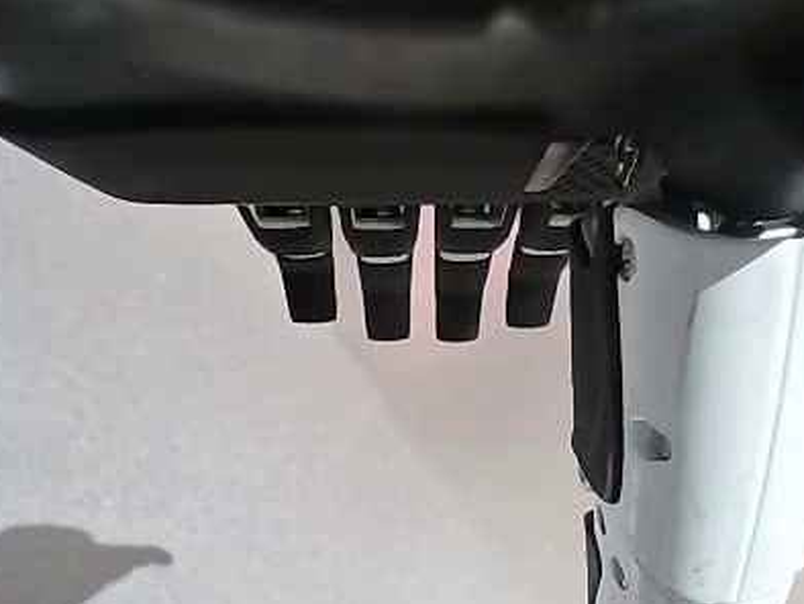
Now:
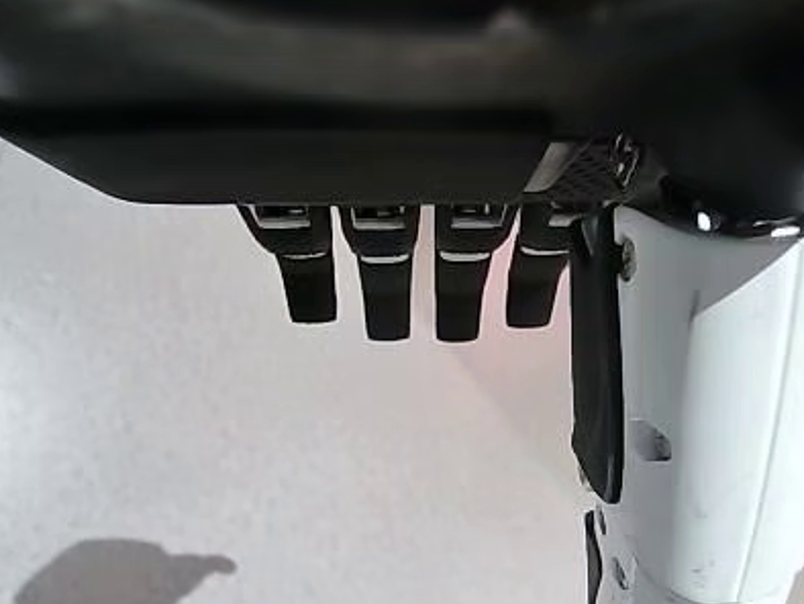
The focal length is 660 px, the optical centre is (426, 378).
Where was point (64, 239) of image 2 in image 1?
out of view
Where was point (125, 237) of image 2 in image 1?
out of view
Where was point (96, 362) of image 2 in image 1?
out of view
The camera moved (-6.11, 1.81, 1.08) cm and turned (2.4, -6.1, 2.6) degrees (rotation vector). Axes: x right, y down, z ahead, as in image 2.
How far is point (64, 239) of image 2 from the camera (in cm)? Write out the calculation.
In image 1: out of view, so can't triangulate
Depth ≈ 64.6 cm
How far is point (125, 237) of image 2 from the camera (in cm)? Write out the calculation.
In image 1: out of view, so can't triangulate
Depth ≈ 68.6 cm
